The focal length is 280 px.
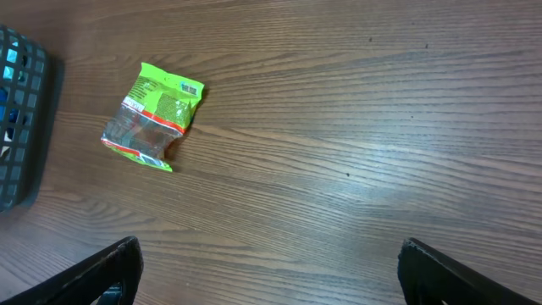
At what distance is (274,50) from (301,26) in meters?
0.051

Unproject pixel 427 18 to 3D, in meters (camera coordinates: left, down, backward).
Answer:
(-0.198, -0.166, -0.339)

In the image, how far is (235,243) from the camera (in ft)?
1.306

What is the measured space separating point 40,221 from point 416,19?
766 mm

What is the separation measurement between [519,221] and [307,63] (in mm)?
304

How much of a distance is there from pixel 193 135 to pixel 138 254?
0.367 m

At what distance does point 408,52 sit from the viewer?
34.2cm

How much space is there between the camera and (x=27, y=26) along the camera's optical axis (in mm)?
678

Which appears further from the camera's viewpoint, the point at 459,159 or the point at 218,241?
the point at 218,241

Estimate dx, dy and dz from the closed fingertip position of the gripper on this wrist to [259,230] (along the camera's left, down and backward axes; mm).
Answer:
(12, 76, -292)

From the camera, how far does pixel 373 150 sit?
1.127 feet

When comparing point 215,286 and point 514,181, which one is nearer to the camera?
point 514,181

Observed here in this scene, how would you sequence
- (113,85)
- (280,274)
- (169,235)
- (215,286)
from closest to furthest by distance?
(280,274) < (215,286) < (169,235) < (113,85)

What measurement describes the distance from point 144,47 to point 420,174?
1.676 ft

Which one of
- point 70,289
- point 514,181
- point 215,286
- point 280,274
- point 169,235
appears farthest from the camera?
point 169,235

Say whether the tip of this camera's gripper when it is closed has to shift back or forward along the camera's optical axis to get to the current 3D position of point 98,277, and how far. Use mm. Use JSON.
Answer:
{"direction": "back", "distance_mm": 23}

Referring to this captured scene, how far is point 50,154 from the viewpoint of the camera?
22.91 inches

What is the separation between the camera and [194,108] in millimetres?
446

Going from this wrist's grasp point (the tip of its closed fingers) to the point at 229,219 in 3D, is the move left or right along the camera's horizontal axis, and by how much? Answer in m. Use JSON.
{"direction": "left", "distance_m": 0.058}

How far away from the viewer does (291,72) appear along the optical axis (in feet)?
1.308

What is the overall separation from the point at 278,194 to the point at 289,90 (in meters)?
0.149

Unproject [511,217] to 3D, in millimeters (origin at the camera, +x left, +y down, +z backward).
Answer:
(-254, 69, -285)

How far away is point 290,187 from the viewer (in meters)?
0.378

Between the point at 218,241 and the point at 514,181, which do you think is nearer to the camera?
the point at 514,181

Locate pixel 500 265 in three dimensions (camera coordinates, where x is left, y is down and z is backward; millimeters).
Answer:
(-241, 119, -283)

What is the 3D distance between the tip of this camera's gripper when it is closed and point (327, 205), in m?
0.275

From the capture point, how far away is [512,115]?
295 mm
